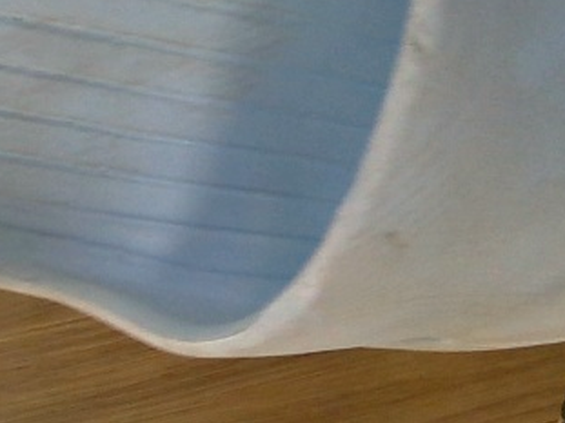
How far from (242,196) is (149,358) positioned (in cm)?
5.0

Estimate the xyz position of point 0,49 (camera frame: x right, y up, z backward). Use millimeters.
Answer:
(-52, 30, -130)

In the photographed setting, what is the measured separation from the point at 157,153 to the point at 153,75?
0.015m

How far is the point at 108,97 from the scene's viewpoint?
0.138 m

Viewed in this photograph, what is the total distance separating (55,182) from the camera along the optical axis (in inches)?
5.56

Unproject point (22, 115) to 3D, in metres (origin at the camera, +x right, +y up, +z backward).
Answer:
(-0.050, 0.019, -0.135)

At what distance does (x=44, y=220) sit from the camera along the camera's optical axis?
14.4cm

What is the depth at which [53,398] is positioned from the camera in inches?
6.64

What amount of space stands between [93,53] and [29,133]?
20mm

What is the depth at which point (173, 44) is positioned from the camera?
0.137m

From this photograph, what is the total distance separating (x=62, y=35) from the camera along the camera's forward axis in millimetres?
133

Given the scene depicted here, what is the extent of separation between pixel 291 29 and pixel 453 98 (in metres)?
0.039

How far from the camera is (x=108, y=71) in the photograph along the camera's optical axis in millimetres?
136

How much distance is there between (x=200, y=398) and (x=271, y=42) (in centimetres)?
8.8

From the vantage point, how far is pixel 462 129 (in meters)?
0.117

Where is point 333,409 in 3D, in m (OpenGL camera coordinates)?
(0.012, -0.050, -0.183)

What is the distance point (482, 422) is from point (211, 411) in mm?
70

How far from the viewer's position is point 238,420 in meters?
0.179
